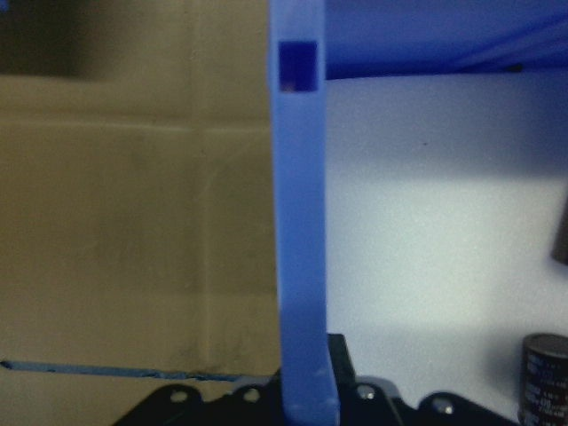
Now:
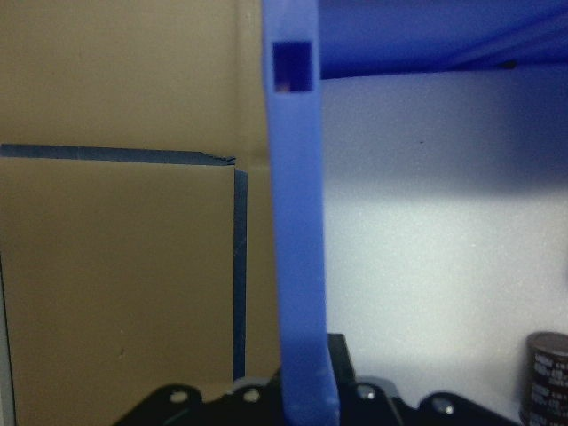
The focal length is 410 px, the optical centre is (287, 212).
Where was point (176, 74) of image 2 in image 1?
out of view
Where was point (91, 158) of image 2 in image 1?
out of view
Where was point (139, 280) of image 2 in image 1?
out of view
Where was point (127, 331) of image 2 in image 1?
out of view
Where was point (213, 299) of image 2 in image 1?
out of view
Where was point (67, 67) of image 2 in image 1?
out of view
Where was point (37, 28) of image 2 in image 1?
out of view
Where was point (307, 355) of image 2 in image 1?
moved
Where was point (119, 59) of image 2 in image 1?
out of view
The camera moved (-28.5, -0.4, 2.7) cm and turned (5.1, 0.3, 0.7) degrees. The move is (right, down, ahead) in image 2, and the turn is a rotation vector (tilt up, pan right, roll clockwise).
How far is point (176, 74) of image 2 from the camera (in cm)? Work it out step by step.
In image 1: out of view, so can't triangulate
Depth ≈ 30.1 cm
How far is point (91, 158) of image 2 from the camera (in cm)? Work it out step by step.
In image 1: out of view, so can't triangulate
Depth ≈ 31.0 cm
